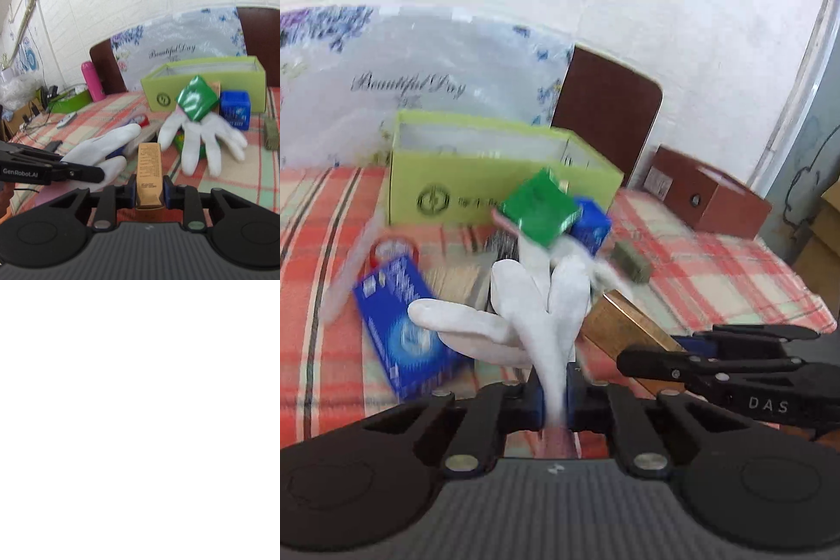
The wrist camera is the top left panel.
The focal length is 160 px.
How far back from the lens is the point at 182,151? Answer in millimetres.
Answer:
roughly 214 millimetres
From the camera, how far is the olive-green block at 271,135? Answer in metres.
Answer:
roughly 0.179 metres
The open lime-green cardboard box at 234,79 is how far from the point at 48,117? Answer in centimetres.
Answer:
roughly 86.6 centimetres
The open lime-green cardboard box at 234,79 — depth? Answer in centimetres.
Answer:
roughly 24.5 centimetres
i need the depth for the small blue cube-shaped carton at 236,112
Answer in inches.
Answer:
roughly 9.1 inches
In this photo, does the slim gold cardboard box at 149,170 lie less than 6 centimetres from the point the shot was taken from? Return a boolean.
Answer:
false
